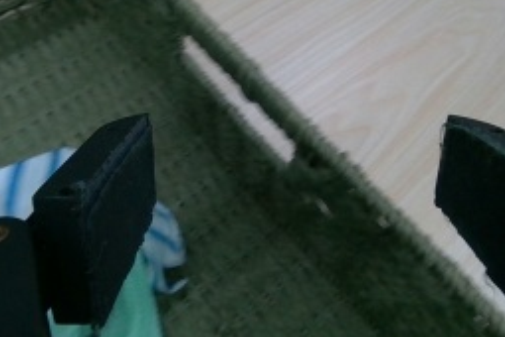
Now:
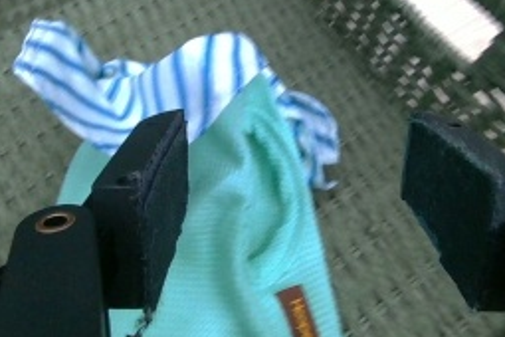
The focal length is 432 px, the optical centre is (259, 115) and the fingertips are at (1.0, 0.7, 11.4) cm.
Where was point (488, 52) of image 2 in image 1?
[292, 162]
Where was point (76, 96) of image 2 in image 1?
out of view
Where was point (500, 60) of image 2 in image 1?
[300, 172]
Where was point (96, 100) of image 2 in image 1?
out of view
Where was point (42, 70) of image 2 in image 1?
out of view
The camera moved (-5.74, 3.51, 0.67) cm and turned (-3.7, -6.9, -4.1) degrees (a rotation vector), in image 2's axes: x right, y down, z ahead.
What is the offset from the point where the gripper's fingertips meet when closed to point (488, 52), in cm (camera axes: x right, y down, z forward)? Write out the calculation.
Match in image 1: (292, 162)
Lens distortion: small
Without the rotation = (292, 162) rotated by (3.7, 6.9, 4.1) degrees = (342, 139)
Shift in x = 342 - 488 = -146 px
Pixels from centre = 342 - 259 = 83 px
Depth = (focal length × move right - pixels from centre × move ahead) / shift = (432 × (-5.74) - 83 × 0.67) / (-146) = (-2479.68 - 55.61) / (-146) = -2535.29 / (-146) = 17.4 cm
Right of the camera = (x - centre x) × depth / focal length = (488 - 259) × 17.4 / 432 = 9.2 cm
Down from the camera = (y - centre y) × depth / focal length = (52 - 115) × 17.4 / 432 = -2.5 cm
From the fingertips = (right, down, depth) - fingertips = (9.2, -2.5, 17.4) - (1.0, 0.7, 11.4) = (8.2, -3.2, 6.0) cm
Would closing now pinch that exact spot? no
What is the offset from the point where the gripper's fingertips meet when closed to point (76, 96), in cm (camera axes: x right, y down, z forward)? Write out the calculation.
Match in image 1: out of view, so can't triangulate
Depth ≈ 17.6 cm
Right of the camera = (x - centre x) × depth / focal length = (76 - 259) × 17.6 / 432 = -7.5 cm
Down from the camera = (y - centre y) × depth / focal length = (96 - 115) × 17.6 / 432 = -0.8 cm
From the fingertips = (right, down, depth) - fingertips = (-7.5, -0.8, 17.6) - (1.0, 0.7, 11.4) = (-8.5, -1.5, 6.2) cm
Would closing now pinch that exact spot? no
